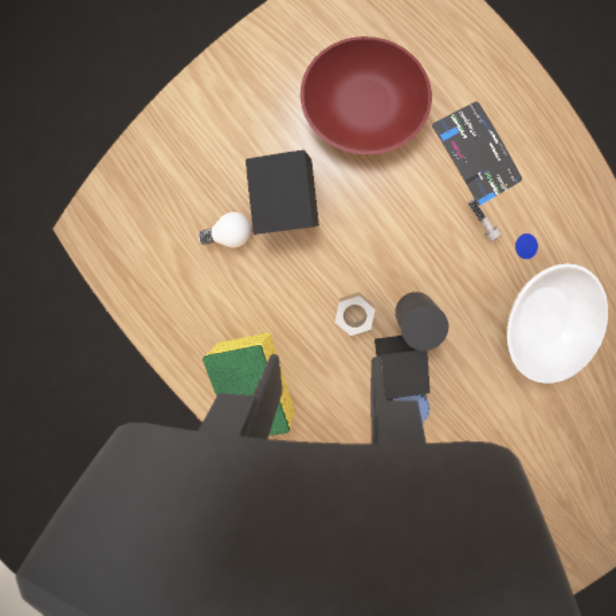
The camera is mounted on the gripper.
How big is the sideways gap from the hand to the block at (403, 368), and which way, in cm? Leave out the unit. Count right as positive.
5.3
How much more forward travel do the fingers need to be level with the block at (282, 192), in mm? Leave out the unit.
130
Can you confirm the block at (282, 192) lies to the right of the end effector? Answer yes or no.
No
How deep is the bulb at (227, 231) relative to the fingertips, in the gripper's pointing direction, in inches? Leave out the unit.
5.6
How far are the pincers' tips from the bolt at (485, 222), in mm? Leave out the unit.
214
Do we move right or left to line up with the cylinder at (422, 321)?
right
